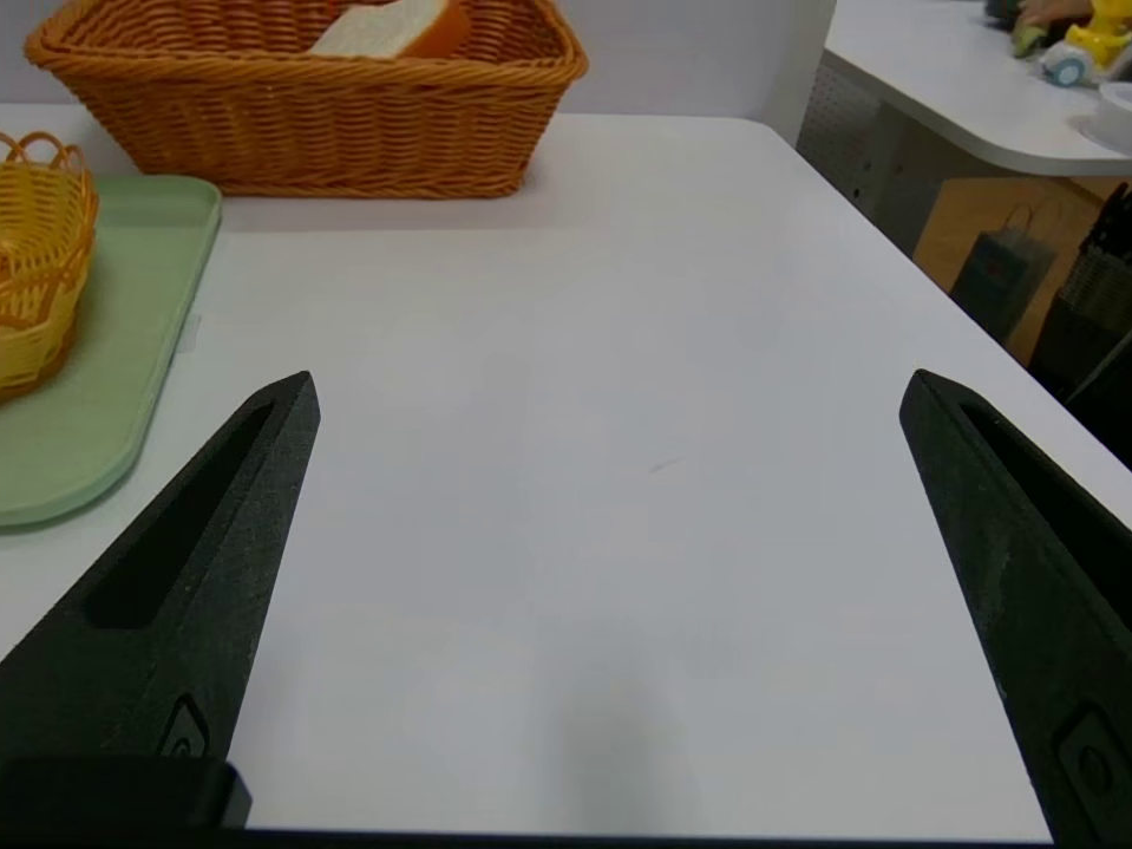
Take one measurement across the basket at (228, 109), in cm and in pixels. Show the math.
Real size ~ 25.5 cm
Opposite edges: (79, 98), (560, 98)
Size in pixels = 560 - 79 = 481 px
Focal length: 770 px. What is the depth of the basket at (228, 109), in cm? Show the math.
Depth = focal length * real size / size in pixels = 770 * 25.5 / 481 = 40.8 cm
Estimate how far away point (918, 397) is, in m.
0.11
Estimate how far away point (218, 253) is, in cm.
40.6
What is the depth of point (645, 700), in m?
0.23
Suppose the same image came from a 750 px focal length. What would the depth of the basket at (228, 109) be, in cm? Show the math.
Depth = focal length * real size / size in pixels = 750 * 25.5 / 481 = 39.8 cm
